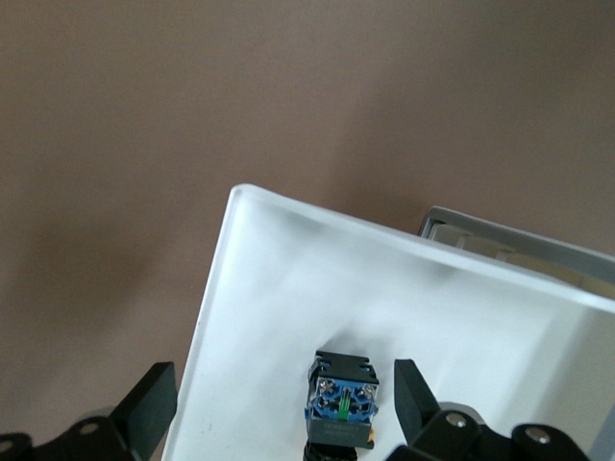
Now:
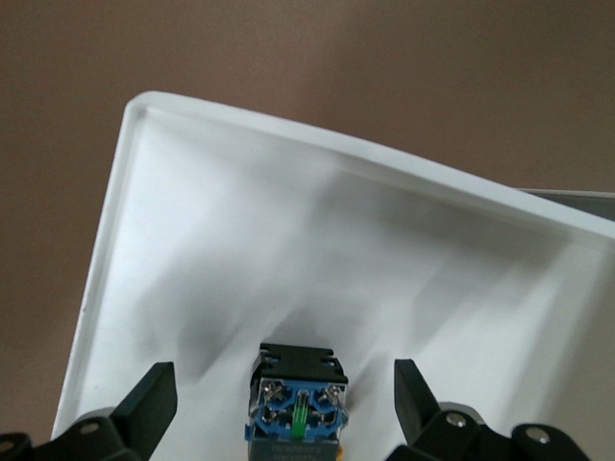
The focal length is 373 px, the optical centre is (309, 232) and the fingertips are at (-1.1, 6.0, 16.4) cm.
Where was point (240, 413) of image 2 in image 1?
[301, 400]
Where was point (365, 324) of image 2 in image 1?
[395, 340]
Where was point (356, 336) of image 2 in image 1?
[387, 349]
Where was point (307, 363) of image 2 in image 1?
[350, 368]
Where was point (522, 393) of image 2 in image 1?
[521, 395]
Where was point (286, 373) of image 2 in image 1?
[335, 374]
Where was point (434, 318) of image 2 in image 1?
[450, 336]
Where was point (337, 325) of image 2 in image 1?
[373, 340]
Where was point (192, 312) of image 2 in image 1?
[269, 327]
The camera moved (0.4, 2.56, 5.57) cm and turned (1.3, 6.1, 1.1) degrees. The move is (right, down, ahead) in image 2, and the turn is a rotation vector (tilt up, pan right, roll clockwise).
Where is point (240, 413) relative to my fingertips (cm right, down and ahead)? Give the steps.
Match in image 1: (301, 400)
Lens distortion: small
With the camera's turn undone = (301, 400) rotated by (-1.3, -6.1, -1.1) degrees = (264, 412)
Shift in x = 264 - 240 = 24 px
Pixels from centre = 264 - 309 = -45 px
Depth = (focal length * move right - pixels from centre * move ahead) / shift = (373 * 0.4 - (-45) * 5.57) / 24 = (149.2 - (-250.65)) / 24 = 399.85 / 24 = 16.7 cm
Right of the camera = (x - centre x) * depth / focal length = (240 - 309) * 16.7 / 373 = -3.1 cm
Down from the camera = (y - centre y) * depth / focal length = (413 - 232) * 16.7 / 373 = 8.1 cm
From the fingertips = (right, down, depth) - fingertips = (-3.1, 8.1, 16.7) - (-1.1, 6.0, 16.4) = (-2.0, 2.1, 0.3) cm
Between the fingers? no
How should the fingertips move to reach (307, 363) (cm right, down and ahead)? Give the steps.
Match in image 1: (350, 368)
Lens distortion: small, but there's too little parallax to triangulate reliably
Depth by eye ≈ 15.0 cm
Right of the camera = (x - centre x) * depth / focal length = (307 - 309) * 15.0 / 373 = -0.1 cm
Down from the camera = (y - centre y) * depth / focal length = (363 - 232) * 15.0 / 373 = 5.3 cm
From the fingertips = (right, down, depth) - fingertips = (-0.1, 5.3, 15.0) - (-1.1, 6.0, 16.4) = (1.0, -0.7, -1.4) cm
Between the fingers? yes
